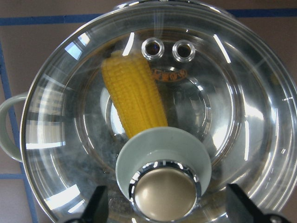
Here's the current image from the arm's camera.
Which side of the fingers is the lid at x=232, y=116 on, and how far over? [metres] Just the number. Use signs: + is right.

+0.088

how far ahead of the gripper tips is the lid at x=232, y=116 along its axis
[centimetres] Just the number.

10.4

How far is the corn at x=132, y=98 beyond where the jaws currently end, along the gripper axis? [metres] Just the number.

0.061

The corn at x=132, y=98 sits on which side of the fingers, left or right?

left

